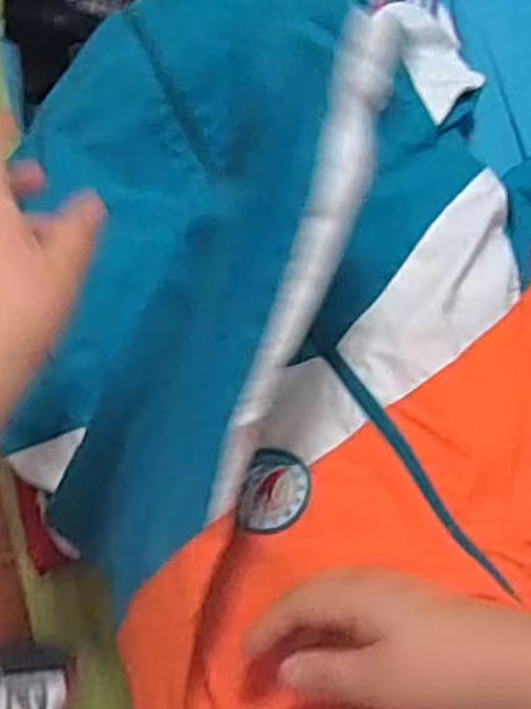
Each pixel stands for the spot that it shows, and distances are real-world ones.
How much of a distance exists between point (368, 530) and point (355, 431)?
0.062 m

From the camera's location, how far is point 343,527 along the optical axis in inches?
20.26

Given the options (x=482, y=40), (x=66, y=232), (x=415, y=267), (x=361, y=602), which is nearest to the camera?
(x=66, y=232)

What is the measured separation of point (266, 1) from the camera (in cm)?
59.9

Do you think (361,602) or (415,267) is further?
(415,267)

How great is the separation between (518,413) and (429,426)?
0.284ft

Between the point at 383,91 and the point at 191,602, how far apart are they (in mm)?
284

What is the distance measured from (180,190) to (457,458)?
28.0 cm

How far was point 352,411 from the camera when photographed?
54.6 centimetres

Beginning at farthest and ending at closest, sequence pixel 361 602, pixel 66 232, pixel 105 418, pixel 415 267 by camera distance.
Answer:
pixel 415 267, pixel 105 418, pixel 361 602, pixel 66 232

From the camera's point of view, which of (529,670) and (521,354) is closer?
(529,670)

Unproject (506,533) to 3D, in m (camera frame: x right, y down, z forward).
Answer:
(0.154, 0.111, 0.524)

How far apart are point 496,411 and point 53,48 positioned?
1.523 feet

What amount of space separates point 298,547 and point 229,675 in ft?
0.252

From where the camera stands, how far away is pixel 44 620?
0.685 m

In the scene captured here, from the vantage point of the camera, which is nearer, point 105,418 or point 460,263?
point 105,418

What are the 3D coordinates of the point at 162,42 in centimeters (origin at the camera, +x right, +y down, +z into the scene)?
(-8.2, -24.6, 61.7)

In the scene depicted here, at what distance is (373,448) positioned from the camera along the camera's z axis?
53.3 centimetres

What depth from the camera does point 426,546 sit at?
0.509 metres

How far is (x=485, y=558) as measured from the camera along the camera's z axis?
0.517m

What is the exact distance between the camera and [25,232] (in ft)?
1.168

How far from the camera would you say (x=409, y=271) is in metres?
0.585

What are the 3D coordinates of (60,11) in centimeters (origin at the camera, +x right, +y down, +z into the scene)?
(-16.9, -28.3, 64.6)
